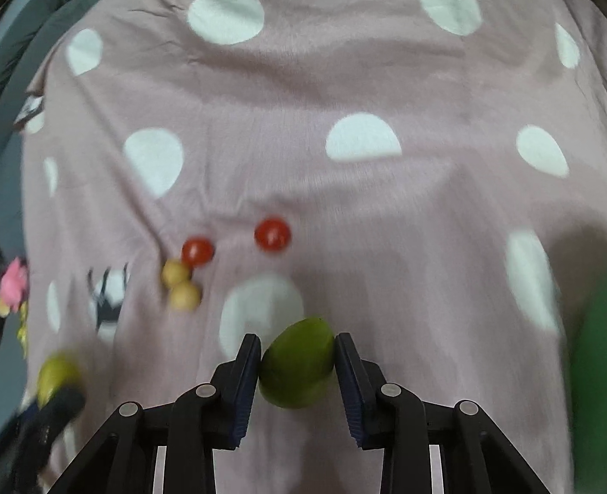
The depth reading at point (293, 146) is 22.6 cm.
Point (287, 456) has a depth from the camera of 11.7 cm.
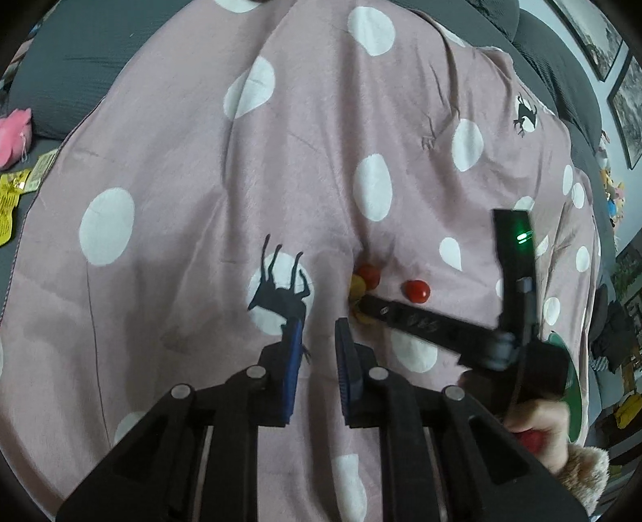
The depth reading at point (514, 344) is 9.2 cm.
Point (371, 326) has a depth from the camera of 24.3 cm.
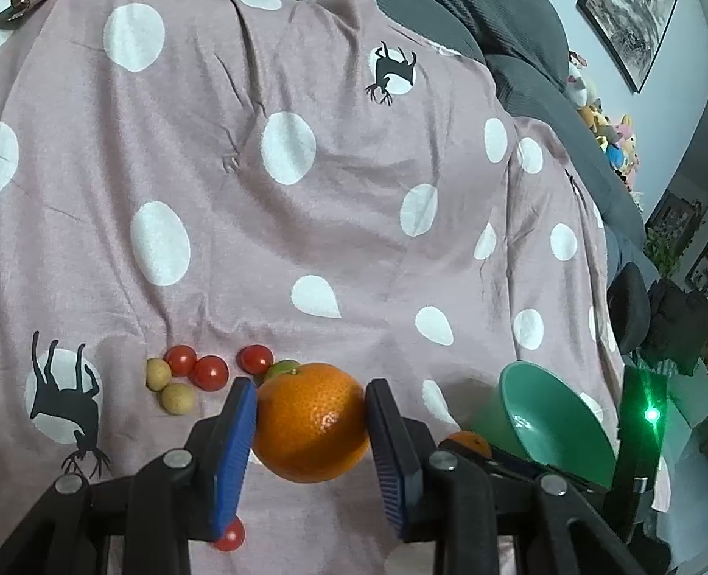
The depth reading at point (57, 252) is 21.8 cm.
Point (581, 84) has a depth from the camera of 81.3 cm.
